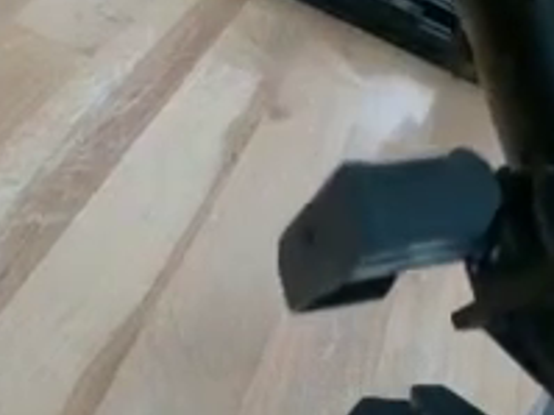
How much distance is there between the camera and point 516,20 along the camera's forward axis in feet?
0.705

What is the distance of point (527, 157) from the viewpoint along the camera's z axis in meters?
0.211

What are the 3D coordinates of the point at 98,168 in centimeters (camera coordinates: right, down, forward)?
(-7.9, -1.7, 40.9)

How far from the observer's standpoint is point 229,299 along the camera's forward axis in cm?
37.2

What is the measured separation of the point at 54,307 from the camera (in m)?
0.336

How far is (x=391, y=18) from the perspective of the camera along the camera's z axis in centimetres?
61.5

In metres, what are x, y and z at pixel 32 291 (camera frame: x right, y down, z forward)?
(-0.090, 0.032, 0.339)

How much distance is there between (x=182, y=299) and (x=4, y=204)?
8.2 centimetres

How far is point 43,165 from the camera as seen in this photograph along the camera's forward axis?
39.7 centimetres

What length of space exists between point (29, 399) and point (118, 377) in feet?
0.108

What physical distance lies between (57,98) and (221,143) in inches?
3.21

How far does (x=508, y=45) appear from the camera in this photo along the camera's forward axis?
216mm

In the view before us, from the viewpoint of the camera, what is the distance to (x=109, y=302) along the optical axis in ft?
1.143

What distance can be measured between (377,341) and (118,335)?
4.45 inches

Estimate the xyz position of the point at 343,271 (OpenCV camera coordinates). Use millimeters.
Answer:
(14, 13, 181)

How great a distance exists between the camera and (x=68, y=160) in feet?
1.332
